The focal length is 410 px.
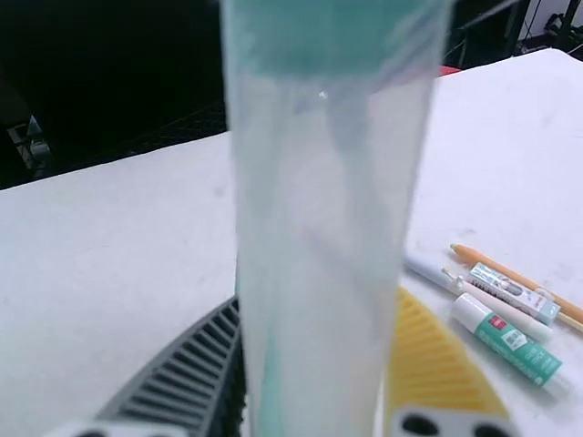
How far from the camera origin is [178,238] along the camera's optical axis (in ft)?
1.164

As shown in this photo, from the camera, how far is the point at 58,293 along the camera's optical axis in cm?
31.6

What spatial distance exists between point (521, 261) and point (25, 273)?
394 mm

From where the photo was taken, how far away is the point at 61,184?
413 millimetres

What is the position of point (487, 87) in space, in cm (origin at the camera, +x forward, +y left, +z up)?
(54.1, -25.5, 17.2)

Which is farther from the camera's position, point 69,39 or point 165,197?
point 69,39

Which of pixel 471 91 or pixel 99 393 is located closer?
pixel 99 393

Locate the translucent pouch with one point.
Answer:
[319, 182]

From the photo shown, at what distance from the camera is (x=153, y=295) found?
31.1cm

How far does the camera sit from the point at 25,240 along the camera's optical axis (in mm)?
359

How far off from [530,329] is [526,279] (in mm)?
43

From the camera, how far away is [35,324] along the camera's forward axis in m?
0.296

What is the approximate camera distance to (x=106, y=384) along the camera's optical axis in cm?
26.2

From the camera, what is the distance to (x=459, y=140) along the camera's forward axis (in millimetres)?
452

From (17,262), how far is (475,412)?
36.9cm

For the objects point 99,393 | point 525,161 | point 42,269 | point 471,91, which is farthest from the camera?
point 471,91

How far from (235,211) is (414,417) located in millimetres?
315

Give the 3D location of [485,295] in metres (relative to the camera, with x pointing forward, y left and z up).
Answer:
(0.290, -0.136, -0.053)
